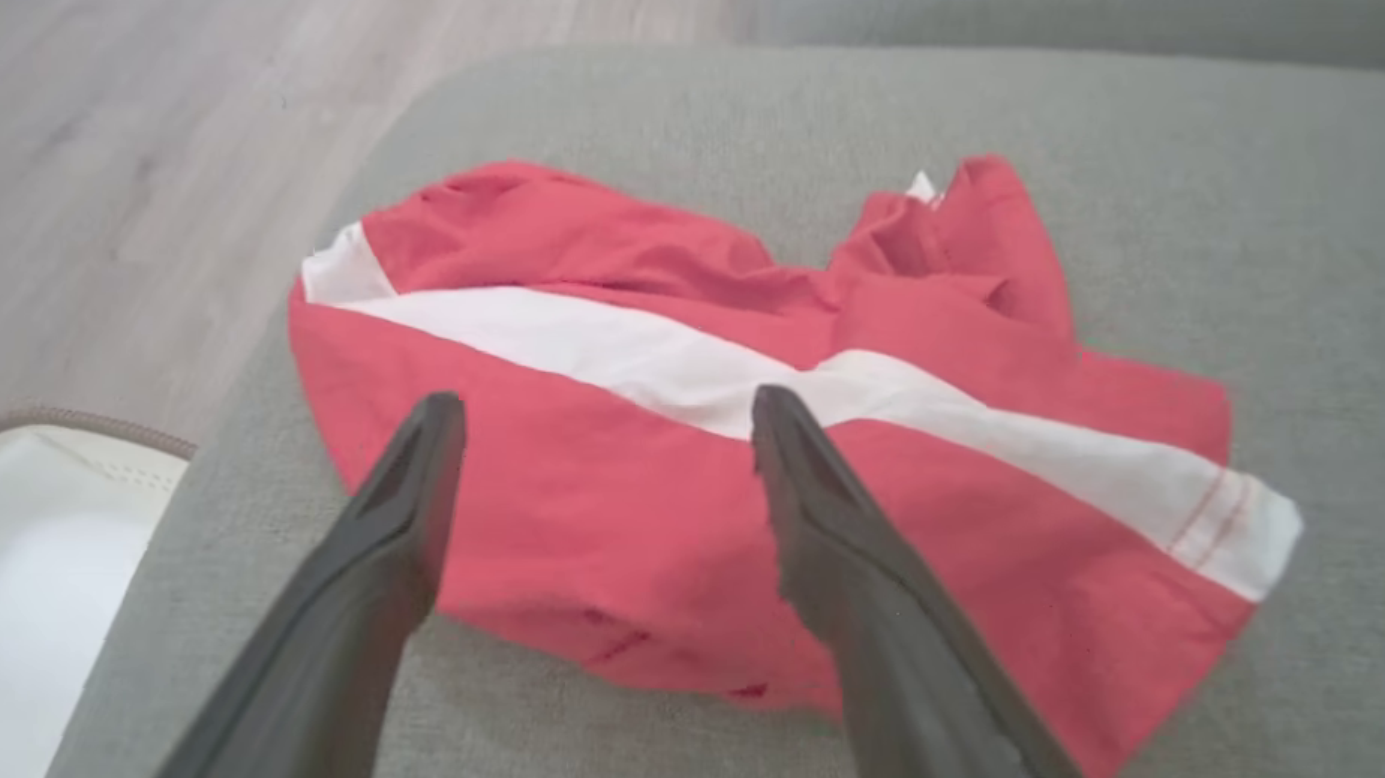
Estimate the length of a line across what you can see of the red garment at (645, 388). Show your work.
True span ≈ 24.7 cm
Edges: (288, 315), (1301, 522)
Span in pixels = sqrt((1301 - 288)^2 + (522 - 315)^2) = 1034 px
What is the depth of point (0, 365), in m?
0.755
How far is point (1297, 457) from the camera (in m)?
0.189
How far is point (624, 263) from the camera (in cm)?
21.5
